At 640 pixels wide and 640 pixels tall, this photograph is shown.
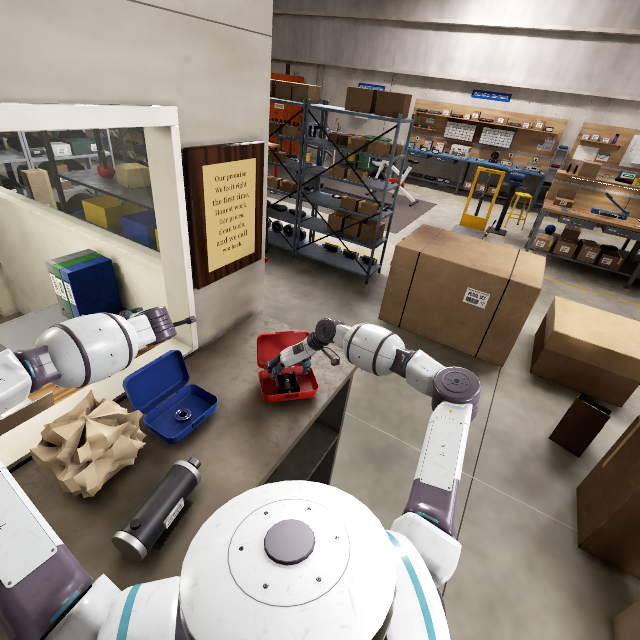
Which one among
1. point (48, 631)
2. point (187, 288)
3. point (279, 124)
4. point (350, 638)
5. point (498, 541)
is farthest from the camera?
point (279, 124)

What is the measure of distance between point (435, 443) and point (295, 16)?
12904mm

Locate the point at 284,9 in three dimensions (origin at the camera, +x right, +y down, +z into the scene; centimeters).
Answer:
(-99.8, -872.7, 1031.1)

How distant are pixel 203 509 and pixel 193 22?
4.330 ft

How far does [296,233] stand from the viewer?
17.344 ft

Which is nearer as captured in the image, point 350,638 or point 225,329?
point 350,638

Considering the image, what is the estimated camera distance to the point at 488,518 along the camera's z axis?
2223mm

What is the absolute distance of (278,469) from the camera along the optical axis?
1.621 m

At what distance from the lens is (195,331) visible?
57.53 inches

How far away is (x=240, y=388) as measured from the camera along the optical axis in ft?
4.452

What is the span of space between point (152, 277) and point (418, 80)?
1003.3 cm

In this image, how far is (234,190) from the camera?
52.93 inches

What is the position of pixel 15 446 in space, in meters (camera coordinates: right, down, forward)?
(-0.866, 0.360, 1.044)

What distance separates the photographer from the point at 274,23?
1061.0 cm

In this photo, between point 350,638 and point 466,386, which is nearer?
point 350,638

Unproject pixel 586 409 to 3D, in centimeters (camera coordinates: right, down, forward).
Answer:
(184.2, 61.8, 253.5)

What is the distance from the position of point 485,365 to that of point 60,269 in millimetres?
3428

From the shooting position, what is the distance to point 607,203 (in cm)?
573.4

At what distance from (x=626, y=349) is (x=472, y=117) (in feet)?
26.005

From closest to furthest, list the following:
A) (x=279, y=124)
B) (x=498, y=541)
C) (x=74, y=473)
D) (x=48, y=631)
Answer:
1. (x=48, y=631)
2. (x=74, y=473)
3. (x=498, y=541)
4. (x=279, y=124)

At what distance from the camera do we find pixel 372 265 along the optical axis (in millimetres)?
4858

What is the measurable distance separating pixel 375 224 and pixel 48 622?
441.4 centimetres

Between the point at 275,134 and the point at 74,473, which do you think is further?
the point at 275,134
